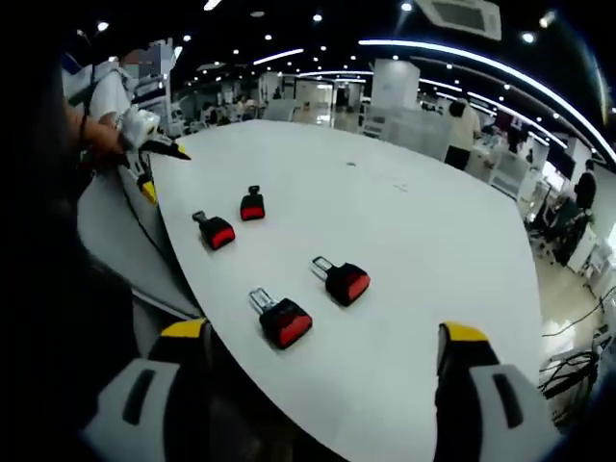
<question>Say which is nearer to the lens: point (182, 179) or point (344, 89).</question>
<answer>point (182, 179)</answer>
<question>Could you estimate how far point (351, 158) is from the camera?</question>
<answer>29.5in</answer>
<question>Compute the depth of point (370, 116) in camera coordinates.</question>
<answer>98.2in</answer>
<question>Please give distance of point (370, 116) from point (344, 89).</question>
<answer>139.8in</answer>
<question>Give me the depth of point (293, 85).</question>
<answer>191.8in</answer>
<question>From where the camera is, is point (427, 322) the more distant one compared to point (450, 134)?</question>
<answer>nope</answer>
